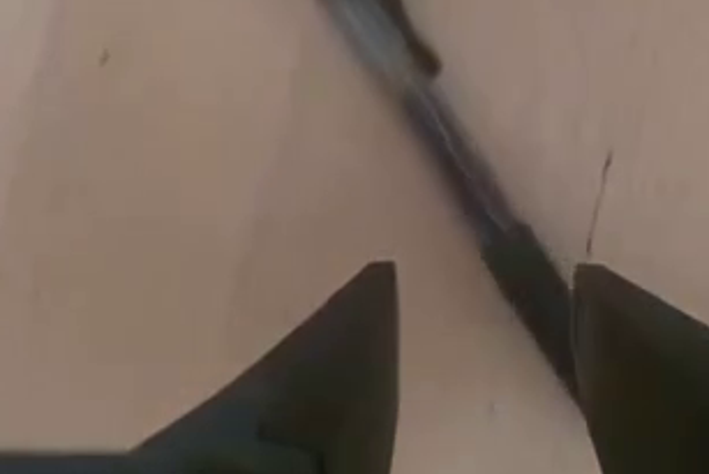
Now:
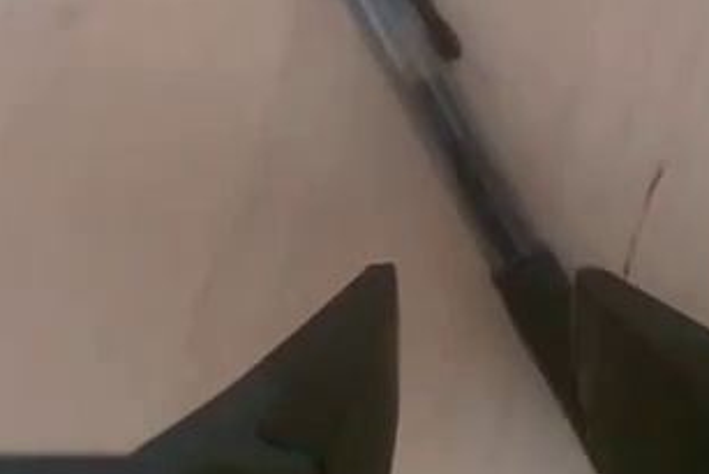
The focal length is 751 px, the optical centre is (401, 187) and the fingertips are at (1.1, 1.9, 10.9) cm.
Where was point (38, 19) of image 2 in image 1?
[76, 66]
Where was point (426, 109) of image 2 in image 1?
[413, 118]
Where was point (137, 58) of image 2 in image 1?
[165, 91]
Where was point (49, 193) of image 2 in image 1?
[92, 211]
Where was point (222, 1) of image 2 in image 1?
[239, 37]
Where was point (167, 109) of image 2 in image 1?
[193, 132]
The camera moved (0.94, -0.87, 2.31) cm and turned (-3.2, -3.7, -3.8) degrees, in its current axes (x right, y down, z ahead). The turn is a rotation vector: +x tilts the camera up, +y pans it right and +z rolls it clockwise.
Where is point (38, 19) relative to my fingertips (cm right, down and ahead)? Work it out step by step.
Same point in image 1: (76, 66)
Lens distortion: small
With the camera's turn undone = (76, 66) rotated by (3.2, 3.7, 3.8) degrees = (139, 7)
Parallax in x = 139 - 38 = 101 px
Pixels from centre = 139 - 401 = -262 px
Depth = (focal length · move right - pixels from centre · move ahead) / parallax = (751 · 0.94 - (-262) · 2.31) / 101 = (705.94 - (-605.22)) / 101 = 1311.16 / 101 = 13.0 cm
Right of the camera = (x - centre x) · depth / focal length = (38 - 401) · 13.0 / 751 = -6.3 cm
Down from the camera = (y - centre y) · depth / focal length = (19 - 187) · 13.0 / 751 = -2.9 cm
Offset = (right, down, depth) - fingertips = (-6.3, -2.9, 13.0) - (1.1, 1.9, 10.9) = (-7.4, -4.8, 2.1) cm
Would the fingertips close on that exact spot? no
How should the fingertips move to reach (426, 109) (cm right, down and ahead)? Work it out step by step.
Same point in image 1: (413, 118)
Lens distortion: small
With the camera's turn undone = (413, 118) rotated by (3.2, 3.7, 3.8) degrees = (468, 78)
Parallax in x = 468 - 426 = 42 px
Pixels from centre = 468 - 401 = 67 px
Depth = (focal length · move right - pixels from centre · move ahead) / parallax = (751 · 0.94 - 67 · 2.31) / 42 = (705.94 - 154.77) / 42 = 551.17 / 42 = 13.1 cm
Right of the camera = (x - centre x) · depth / focal length = (426 - 401) · 13.1 / 751 = 0.4 cm
Down from the camera = (y - centre y) · depth / focal length = (109 - 187) · 13.1 / 751 = -1.4 cm
Offset = (right, down, depth) - fingertips = (0.4, -1.4, 13.1) - (1.1, 1.9, 10.9) = (-0.7, -3.3, 2.2) cm
Would the fingertips close on that exact spot? no
